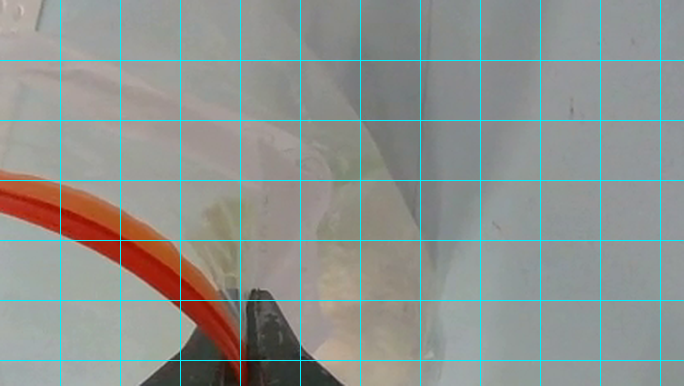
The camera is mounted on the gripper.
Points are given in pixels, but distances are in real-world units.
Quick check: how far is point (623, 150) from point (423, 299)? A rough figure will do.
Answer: Close to 11 cm.
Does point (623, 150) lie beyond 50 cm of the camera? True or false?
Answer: false
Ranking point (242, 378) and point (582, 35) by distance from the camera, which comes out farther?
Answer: Point (582, 35), it's more distant.
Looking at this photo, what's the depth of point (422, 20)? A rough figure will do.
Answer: Looks like 36 cm.
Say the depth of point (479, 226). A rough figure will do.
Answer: Its depth is about 35 cm.
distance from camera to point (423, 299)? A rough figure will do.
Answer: Looks like 35 cm.
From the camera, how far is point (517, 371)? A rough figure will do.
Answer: 35 cm from the camera.
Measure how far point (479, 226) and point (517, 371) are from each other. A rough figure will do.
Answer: It's about 7 cm.
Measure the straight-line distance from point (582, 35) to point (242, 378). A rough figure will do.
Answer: My estimate is 29 cm.
